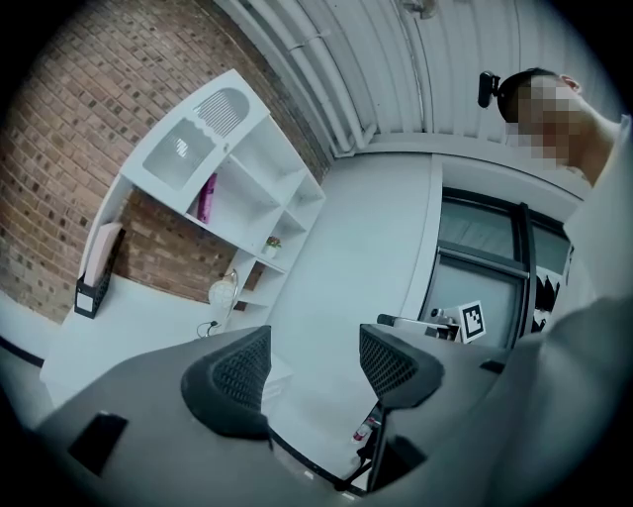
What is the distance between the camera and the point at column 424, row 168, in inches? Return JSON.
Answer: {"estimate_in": 44.1}
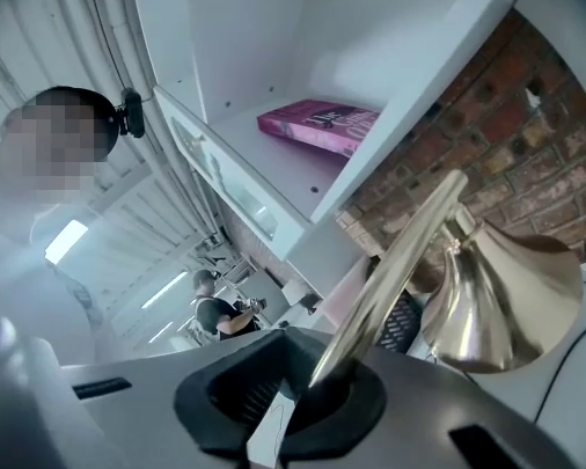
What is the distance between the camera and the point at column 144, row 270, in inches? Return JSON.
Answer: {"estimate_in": 104.4}
